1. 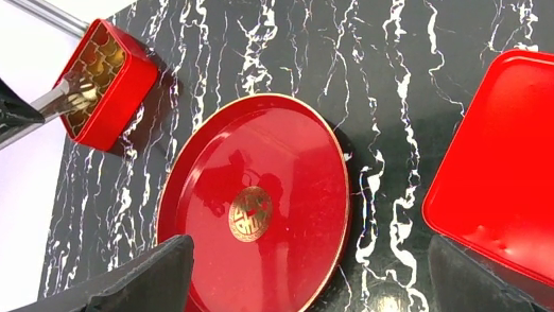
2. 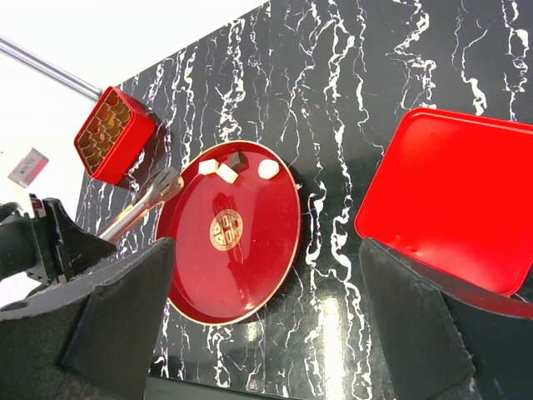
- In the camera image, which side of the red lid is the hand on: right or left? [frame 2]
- Left.
